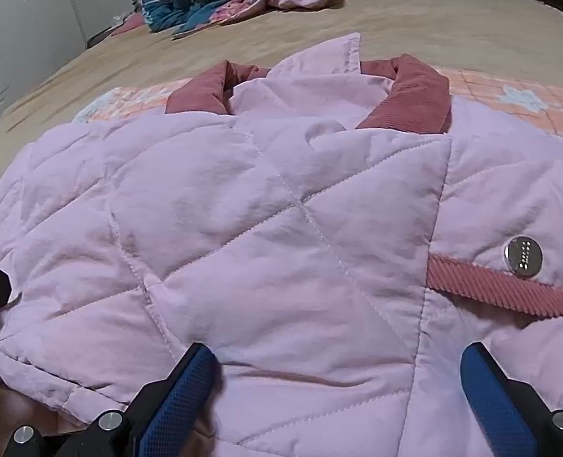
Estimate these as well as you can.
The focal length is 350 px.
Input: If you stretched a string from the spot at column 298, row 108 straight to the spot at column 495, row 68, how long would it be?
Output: 30.4 cm
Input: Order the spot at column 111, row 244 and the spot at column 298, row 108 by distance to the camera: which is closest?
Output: the spot at column 111, row 244
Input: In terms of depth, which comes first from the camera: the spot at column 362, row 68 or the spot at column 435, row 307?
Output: the spot at column 435, row 307
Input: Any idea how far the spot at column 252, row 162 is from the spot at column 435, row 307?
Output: 8.2 cm
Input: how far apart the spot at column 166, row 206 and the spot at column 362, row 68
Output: 24.7 cm
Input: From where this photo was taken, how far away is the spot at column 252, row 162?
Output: 12.8 cm
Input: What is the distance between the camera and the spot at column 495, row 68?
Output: 36.4 cm
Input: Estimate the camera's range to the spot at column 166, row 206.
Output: 12.4 cm
